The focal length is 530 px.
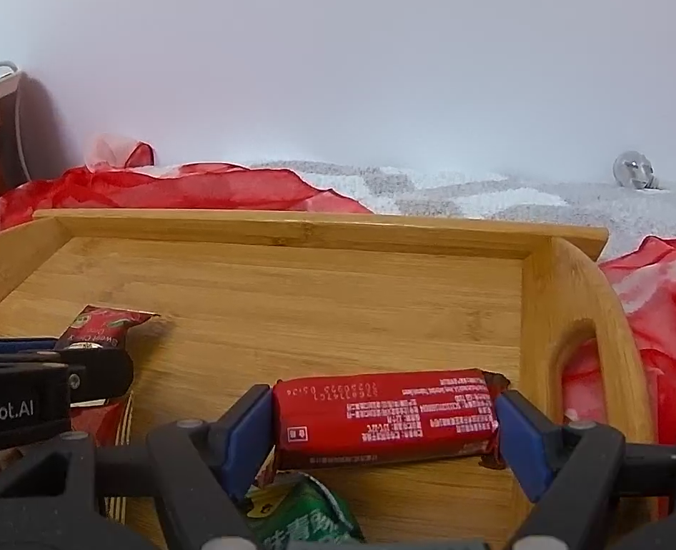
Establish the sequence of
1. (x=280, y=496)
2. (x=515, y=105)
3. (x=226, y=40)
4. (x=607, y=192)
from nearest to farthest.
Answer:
(x=280, y=496) → (x=607, y=192) → (x=515, y=105) → (x=226, y=40)

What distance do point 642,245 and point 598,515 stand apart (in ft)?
0.775

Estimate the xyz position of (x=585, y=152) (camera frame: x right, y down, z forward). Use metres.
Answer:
(0.205, -0.103, 0.403)

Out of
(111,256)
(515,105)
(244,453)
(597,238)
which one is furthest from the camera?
(515,105)

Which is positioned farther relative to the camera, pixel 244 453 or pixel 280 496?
pixel 280 496

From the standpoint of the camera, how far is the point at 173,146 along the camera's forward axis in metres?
0.529

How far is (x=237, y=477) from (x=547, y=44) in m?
0.393

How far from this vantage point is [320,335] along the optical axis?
223 mm

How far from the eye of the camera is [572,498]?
2.61 inches

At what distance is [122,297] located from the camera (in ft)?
0.876

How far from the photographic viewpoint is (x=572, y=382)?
6.75 inches

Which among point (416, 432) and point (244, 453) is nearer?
point (244, 453)

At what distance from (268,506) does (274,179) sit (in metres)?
0.305

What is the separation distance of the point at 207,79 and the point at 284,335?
1.125 feet

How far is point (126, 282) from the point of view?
0.279 meters

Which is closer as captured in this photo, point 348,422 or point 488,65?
point 348,422

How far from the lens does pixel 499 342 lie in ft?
0.674

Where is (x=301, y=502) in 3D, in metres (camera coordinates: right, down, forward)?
(-0.010, 0.056, 0.124)

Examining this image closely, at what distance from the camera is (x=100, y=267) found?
0.297 m

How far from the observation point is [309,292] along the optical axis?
0.820 ft

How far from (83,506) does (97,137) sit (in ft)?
1.886

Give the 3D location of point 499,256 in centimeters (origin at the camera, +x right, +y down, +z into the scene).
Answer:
(7.9, -0.9, 25.3)

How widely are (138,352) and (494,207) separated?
0.237 meters
